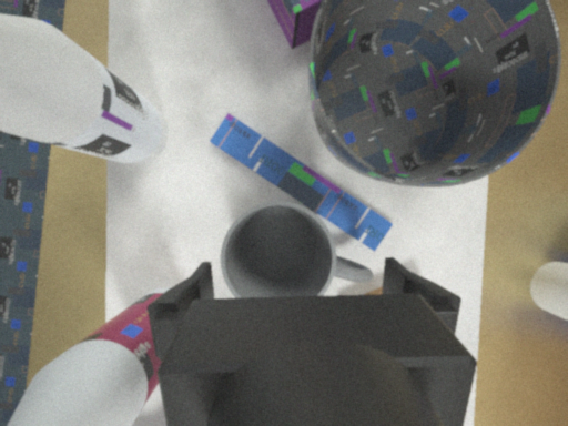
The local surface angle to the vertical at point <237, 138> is 90 degrees.
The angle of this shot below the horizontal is 87 degrees.
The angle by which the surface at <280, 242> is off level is 0 degrees.
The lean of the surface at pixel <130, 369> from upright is 0 degrees.
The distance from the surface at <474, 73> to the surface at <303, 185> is 16.7 cm.
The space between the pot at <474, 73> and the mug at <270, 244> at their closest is 4.2 cm.
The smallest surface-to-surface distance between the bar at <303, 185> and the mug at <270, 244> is 0.5 cm.
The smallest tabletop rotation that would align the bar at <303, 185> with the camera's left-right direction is 34 degrees.
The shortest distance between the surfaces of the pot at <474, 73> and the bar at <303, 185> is 1.9 cm.
